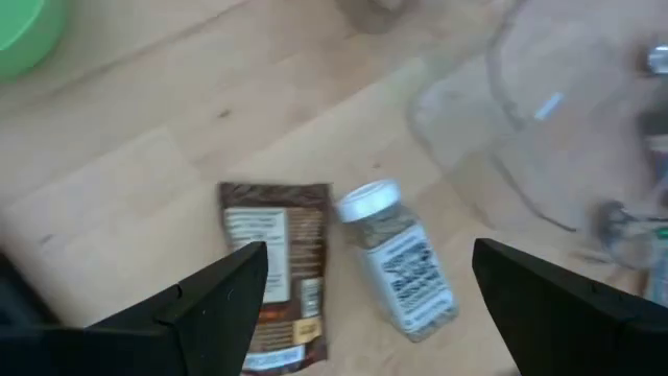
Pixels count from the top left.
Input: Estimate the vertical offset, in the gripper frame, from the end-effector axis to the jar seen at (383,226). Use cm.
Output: The gripper's vertical error to the jar seen at (383,226), expressed in its own frame, is 3.9 centimeters down.
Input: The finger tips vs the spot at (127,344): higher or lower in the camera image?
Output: In the camera image, the finger tips appear higher than the spot at (127,344).
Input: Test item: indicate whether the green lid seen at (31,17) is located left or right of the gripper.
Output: Should be left.
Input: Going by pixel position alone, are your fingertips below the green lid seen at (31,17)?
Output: Yes.
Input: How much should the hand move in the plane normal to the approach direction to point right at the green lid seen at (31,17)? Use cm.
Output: Shift 16.4 centimeters to the left and 8.0 centimeters up.
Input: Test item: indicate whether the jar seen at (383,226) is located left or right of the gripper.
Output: Should be right.
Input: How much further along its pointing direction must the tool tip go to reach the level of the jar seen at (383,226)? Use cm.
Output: Close to 9.8 centimeters.
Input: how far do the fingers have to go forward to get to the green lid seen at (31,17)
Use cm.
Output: Roughly 9.2 centimeters.
